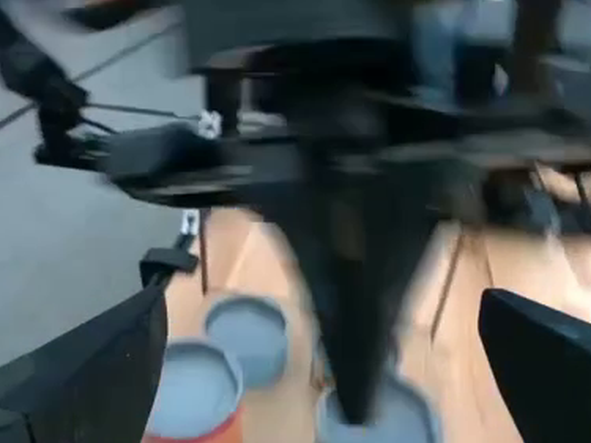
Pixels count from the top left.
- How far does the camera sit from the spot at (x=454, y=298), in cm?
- Around 53.6 cm.
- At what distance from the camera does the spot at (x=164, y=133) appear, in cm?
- 19.1 cm.
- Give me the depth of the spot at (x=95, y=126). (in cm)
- Somewhere near 69.4 cm.
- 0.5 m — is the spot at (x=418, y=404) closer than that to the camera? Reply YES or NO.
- YES
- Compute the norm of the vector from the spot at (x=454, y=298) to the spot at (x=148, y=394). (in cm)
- They're about 48.5 cm apart.
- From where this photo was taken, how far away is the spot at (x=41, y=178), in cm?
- The camera is 224.2 cm from the spot at (x=41, y=178).
